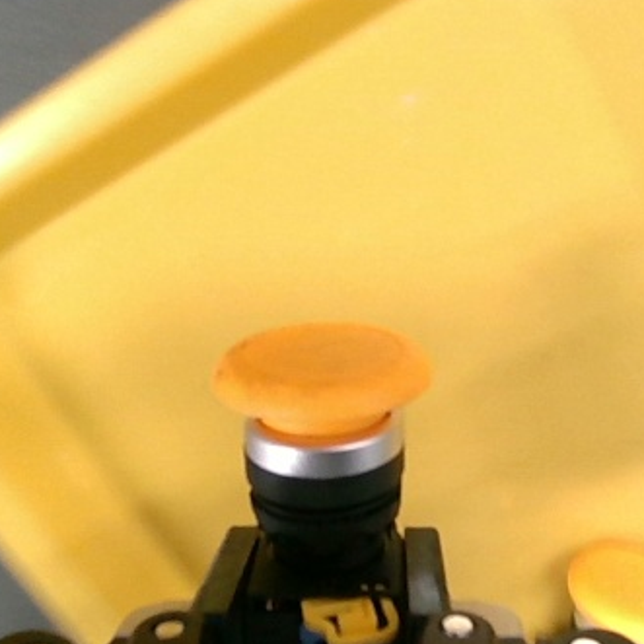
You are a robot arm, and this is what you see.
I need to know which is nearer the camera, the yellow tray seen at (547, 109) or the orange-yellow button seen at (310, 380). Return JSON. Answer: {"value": "orange-yellow button"}
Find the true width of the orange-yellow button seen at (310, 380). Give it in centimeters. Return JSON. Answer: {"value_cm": 4}
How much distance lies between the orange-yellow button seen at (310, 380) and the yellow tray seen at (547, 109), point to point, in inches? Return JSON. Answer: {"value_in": 4}
